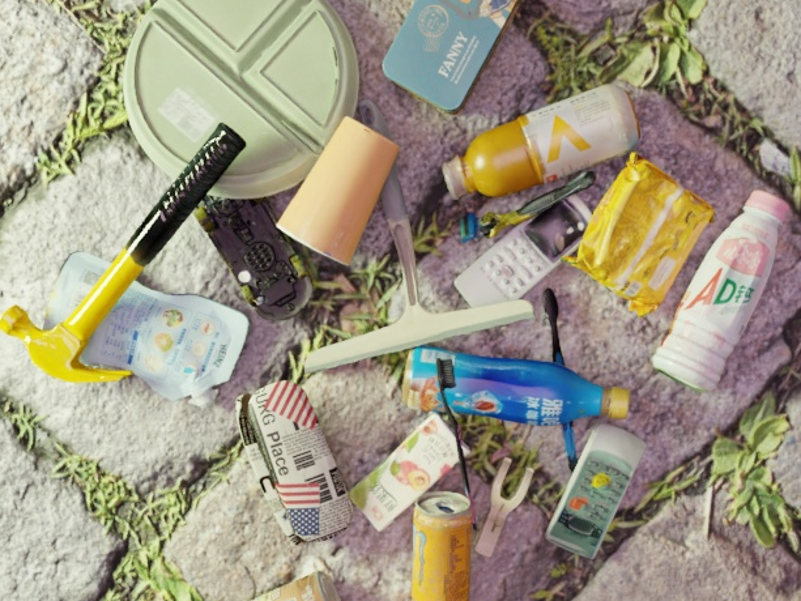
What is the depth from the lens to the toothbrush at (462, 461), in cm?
116.3
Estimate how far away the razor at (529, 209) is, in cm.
116.2
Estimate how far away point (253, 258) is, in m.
1.154
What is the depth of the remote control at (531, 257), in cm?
118.5
